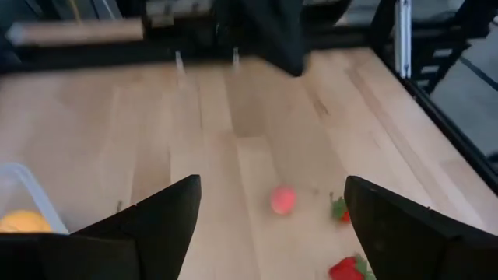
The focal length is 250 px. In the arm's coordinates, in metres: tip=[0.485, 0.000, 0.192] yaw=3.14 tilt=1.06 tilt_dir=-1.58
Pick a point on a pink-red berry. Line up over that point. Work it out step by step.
Pink-red berry: at (284, 199)
Spot straight below the gripper: below the picture
Error right in the picture ≈ 0.031 m
Error up in the picture ≈ 0.086 m
Picture right, in the arm's axes = (cos(yaw), sin(yaw)) = (cos(3.14), sin(3.14)) = (-1.000, 0.002)
Picture up, in the arm's axes = (-sin(yaw), cos(yaw)) = (-0.002, -1.000)
Move = error right × picture right + error up × picture up = 0.031 × (-1.000, 0.002) + 0.086 × (-0.002, -1.000) = (-0.031, -0.086) m
Target = tip + move = (0.485, 0.000) + (-0.031, -0.086) = (0.454, -0.086) m
Distance to move = √((-0.031)² + (-0.086)²) = 0.091 m
Lined up to begin with (within 0.02 m)? 0.091 ≥ 0.02, so no
